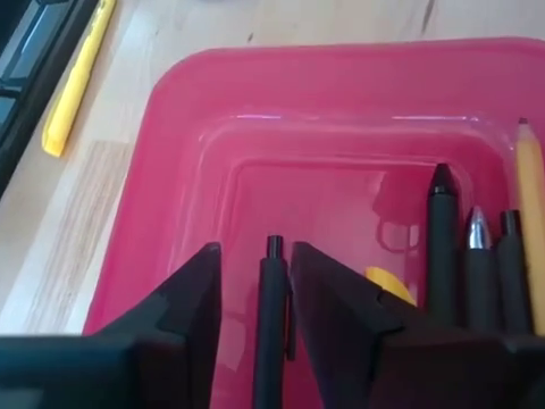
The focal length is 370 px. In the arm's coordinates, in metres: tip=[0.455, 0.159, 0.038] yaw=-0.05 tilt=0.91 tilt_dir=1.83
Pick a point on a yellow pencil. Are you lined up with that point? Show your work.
Yellow pencil: at (535, 216)
Spot straight below the gripper: (276, 283)
Error right in the image ≈ 0.078 m
Error up in the image ≈ 0.013 m
Image right, in the arm's axes = (cos(yaw), sin(yaw)) = (cos(-0.05), sin(-0.05)) = (0.999, -0.050)
Image up, in the arm's axes = (-sin(yaw), cos(yaw)) = (0.050, 0.999)
Move = error right · image right + error up · image up = 0.078 · (0.999, -0.050) + 0.013 · (0.050, 0.999) = (0.079, 0.009) m
Target = tip + move = (0.455, 0.159) + (0.079, 0.009) = (0.534, 0.168) m
Distance to move = √(0.079² + 0.009²) = 0.080 m
Lined up (within 0.02 m)? 0.080 ≥ 0.02, so no
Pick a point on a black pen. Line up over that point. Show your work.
Black pen: at (273, 298)
Spot straight below the gripper: (276, 283)
Error right in the image ≈ -0.002 m
Error up in the image ≈ -0.005 m
Image right, in the arm's axes = (cos(yaw), sin(yaw)) = (cos(-0.05), sin(-0.05)) = (0.999, -0.050)
Image up, in the arm's axes = (-sin(yaw), cos(yaw)) = (0.050, 0.999)
Move = error right · image right + error up · image up = -0.002 · (0.999, -0.050) + (-0.005) · (0.050, 0.999) = (-0.002, -0.005) m
Target = tip + move = (0.455, 0.159) + (-0.002, -0.005) = (0.453, 0.154) m
Distance to move = √((-0.002)² + (-0.005)²) = 0.005 m
Lined up before moving (within 0.02 m)? 0.005 < 0.02, so yes
